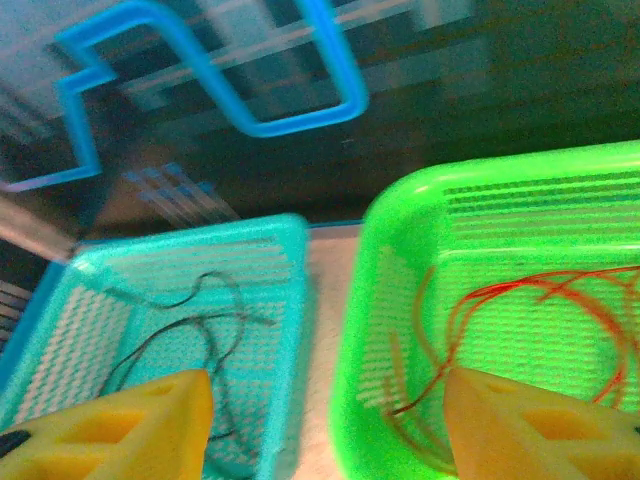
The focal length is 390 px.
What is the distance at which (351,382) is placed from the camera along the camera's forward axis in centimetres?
28.3

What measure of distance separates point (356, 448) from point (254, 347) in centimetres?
20.6

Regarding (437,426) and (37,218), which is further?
(37,218)

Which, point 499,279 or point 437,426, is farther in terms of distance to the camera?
point 499,279

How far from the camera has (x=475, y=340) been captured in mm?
344

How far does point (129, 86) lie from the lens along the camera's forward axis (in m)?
0.37

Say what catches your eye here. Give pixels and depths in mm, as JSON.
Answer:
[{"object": "green basket", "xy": [361, 330], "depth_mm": 301}, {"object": "teal basket", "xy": [292, 300], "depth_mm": 324}]

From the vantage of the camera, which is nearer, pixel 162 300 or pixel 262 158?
pixel 262 158

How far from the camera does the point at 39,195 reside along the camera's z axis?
0.60 meters

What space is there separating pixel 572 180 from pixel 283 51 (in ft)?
0.81

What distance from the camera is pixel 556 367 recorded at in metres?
0.31

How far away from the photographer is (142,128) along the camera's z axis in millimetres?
416

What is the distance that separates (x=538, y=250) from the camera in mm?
354

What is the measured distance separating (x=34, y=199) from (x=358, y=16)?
608 mm

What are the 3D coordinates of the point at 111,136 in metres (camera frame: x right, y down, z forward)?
(-0.237, -0.121, 0.439)

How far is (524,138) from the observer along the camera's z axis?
0.33m

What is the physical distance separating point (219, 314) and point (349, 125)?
0.912 feet

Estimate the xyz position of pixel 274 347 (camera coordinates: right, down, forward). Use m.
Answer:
(-0.052, 0.114, 0.430)
